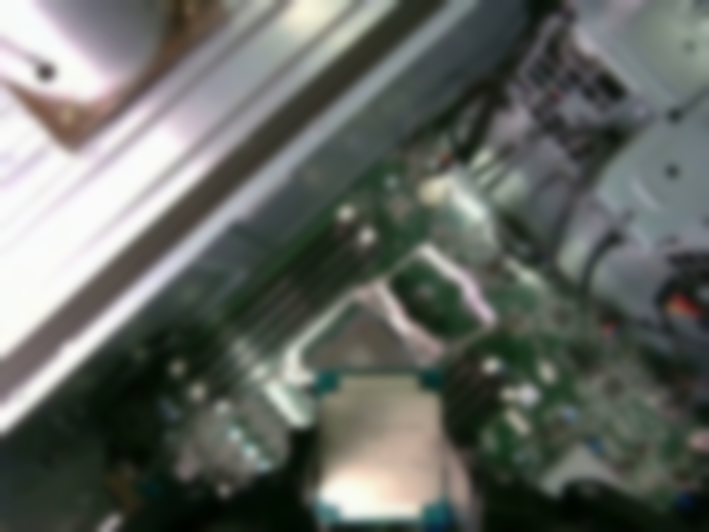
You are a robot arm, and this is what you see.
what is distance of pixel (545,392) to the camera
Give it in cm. Approximately 29.5 cm.
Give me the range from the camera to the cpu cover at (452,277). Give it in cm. Approximately 29.8 cm.
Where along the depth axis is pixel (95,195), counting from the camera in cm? Approximately 31.8 cm.
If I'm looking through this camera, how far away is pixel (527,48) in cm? Approximately 26.5 cm.
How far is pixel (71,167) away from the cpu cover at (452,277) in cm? Approximately 28.6 cm.
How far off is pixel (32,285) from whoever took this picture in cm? Approximately 31.5 cm.
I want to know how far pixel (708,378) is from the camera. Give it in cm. Approximately 28.2 cm.
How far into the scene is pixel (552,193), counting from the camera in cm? Approximately 31.3 cm.
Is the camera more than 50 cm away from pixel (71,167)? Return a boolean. False
